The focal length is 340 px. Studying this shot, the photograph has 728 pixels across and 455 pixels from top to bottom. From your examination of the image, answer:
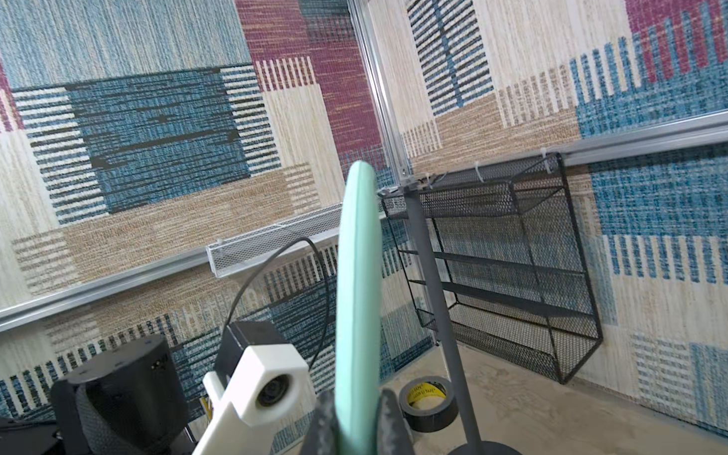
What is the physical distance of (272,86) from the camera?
0.717m

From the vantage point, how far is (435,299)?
1.420 ft

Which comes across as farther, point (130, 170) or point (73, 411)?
point (130, 170)

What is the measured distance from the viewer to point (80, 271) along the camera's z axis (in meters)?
0.555

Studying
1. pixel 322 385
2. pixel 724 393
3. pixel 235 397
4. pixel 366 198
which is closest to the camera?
pixel 366 198

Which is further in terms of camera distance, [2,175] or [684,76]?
[2,175]

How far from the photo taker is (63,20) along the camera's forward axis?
53.9cm

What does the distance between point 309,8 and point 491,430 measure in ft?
2.863

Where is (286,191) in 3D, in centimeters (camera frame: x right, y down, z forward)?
(-17.2, -7.4, 73.5)

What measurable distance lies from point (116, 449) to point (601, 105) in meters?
0.620

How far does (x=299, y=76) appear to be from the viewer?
2.454 ft

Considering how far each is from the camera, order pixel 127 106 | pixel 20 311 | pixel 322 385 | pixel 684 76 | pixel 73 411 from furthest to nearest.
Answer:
pixel 322 385 > pixel 127 106 > pixel 20 311 > pixel 684 76 > pixel 73 411

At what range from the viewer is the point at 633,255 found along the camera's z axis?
0.509 meters

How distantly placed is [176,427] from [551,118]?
0.594 metres

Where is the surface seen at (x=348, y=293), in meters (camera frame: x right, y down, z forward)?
(-0.004, 0.016, 0.090)

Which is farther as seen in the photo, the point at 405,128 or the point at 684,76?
the point at 405,128

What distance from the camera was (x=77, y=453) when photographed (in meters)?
0.213

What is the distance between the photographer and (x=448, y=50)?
0.647 meters

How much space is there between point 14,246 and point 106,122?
232 millimetres

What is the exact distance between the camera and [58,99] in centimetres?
53.8

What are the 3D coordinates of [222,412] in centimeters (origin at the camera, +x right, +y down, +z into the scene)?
(-7.4, 9.0, 17.4)

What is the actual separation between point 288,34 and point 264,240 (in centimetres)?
43.3

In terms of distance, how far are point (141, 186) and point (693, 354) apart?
90.2 centimetres
